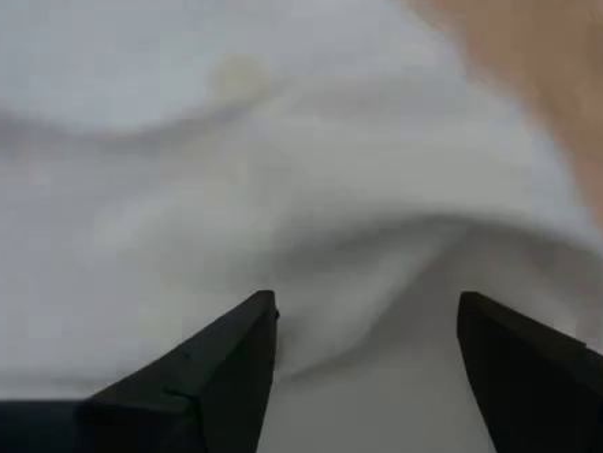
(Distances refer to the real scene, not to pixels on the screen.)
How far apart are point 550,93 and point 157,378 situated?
7.81 inches

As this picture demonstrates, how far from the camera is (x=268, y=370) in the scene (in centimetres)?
9.5

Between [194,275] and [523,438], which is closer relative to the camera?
[523,438]

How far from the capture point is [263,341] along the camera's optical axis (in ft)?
0.290

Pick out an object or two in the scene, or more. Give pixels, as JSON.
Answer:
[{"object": "shirt", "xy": [369, 309]}]

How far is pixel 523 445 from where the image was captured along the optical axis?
0.245 ft

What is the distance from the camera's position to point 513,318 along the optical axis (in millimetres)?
86

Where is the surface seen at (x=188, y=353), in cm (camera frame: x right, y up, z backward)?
(-1.8, -2.1, -7.3)

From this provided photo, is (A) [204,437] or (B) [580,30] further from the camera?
(B) [580,30]

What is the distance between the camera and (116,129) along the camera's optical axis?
15.8 cm

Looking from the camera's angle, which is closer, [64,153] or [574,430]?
[574,430]

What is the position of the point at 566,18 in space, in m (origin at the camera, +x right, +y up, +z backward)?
(0.125, 0.098, -0.200)

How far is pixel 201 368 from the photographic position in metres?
0.067

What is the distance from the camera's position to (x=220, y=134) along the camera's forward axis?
0.531 ft

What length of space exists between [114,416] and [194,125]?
13.4 cm

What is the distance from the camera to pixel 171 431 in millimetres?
51

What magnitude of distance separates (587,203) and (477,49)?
3.31 inches

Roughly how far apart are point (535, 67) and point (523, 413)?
0.172 metres
